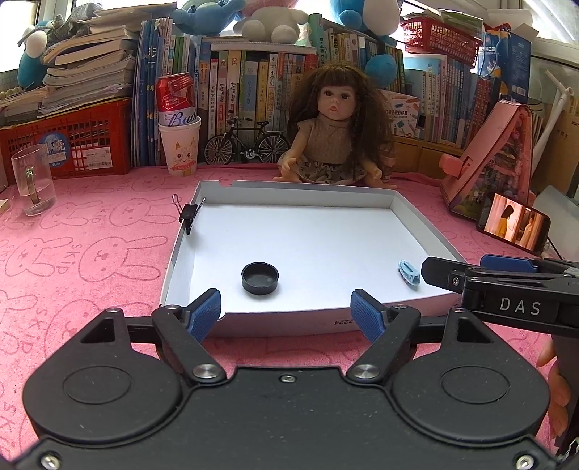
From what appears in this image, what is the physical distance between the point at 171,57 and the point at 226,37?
112 millimetres

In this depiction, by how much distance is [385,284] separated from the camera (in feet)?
0.871

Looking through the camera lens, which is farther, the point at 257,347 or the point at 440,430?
the point at 257,347

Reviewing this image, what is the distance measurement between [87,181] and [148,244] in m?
0.288

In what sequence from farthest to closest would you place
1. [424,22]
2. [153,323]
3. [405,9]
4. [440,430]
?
1. [405,9]
2. [424,22]
3. [153,323]
4. [440,430]

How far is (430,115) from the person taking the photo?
53.3 centimetres

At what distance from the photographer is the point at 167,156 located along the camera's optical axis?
43.2 cm

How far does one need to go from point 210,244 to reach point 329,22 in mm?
517

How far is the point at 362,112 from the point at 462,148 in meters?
0.411

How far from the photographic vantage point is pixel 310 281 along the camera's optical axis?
260mm

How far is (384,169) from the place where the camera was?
511mm

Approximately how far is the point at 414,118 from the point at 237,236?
0.482m

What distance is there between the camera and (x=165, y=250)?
0.900 feet

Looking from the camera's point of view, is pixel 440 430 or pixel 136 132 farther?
pixel 136 132

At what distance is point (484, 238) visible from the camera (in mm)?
380

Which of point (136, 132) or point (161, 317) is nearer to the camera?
point (161, 317)

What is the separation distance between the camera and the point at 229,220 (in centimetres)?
33.7

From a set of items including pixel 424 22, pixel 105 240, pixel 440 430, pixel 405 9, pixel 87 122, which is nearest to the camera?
pixel 440 430

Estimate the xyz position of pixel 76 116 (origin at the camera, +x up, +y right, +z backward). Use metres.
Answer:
(0.214, -0.407, -0.368)

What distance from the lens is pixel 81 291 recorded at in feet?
0.662

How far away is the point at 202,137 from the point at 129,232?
0.281m

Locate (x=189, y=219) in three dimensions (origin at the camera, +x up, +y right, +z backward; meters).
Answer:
(0.009, -0.103, -0.269)

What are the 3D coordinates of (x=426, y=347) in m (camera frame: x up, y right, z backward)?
(-0.102, 0.119, -0.192)
